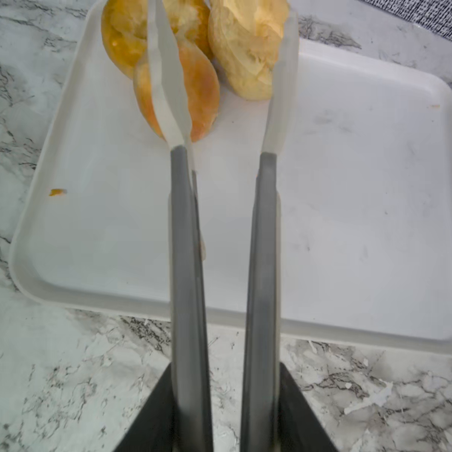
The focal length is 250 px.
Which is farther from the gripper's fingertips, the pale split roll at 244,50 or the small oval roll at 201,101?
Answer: The pale split roll
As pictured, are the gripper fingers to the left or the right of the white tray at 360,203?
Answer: Left
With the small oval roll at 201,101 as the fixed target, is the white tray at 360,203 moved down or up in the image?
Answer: Up
